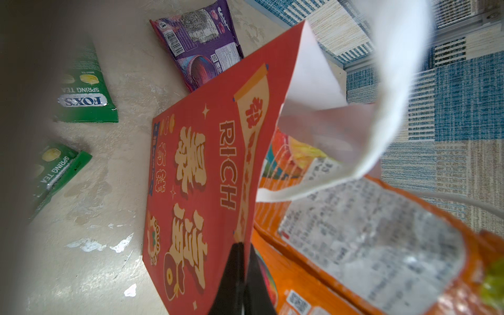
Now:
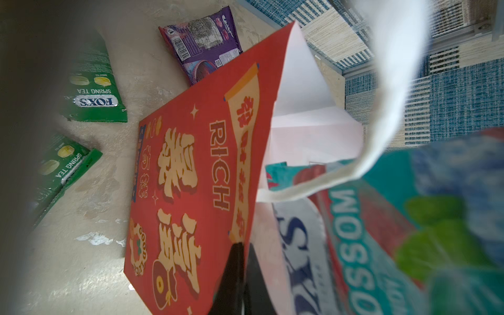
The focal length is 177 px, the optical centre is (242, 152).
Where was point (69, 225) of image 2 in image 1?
[58, 231]
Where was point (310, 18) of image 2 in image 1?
[310, 10]
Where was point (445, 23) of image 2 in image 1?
[451, 13]
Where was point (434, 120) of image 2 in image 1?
[438, 115]
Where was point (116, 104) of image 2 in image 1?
[105, 103]
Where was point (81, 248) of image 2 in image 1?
[72, 255]
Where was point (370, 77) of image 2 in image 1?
[372, 71]
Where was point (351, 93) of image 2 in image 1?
[353, 88]
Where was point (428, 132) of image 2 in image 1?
[433, 127]
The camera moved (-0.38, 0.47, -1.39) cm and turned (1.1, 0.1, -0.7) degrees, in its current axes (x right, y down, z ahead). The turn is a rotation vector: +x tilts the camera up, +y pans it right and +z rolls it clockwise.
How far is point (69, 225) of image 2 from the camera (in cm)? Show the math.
Match in image 1: (58, 231)
Lens distortion: small
With the camera's turn undone = (58, 231) rotated by (-1.1, -0.1, 0.7) degrees = (55, 233)
Shift in x = 55 - 69 = -14 px
Pixels from centre = 55 - 242 = -187 px
Depth = (focal length * move right - pixels from centre * move ahead) / shift = (177 * (-0.38) - (-187) * (-1.39)) / (-14) = (-67.26 - 259.93) / (-14) = -327.19 / (-14) = 23.4 cm
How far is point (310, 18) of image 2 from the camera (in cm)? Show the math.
Match in image 1: (310, 10)
Lens distortion: small, but non-square pixels can throw off triangulation
Estimated depth ≈ 49.8 cm
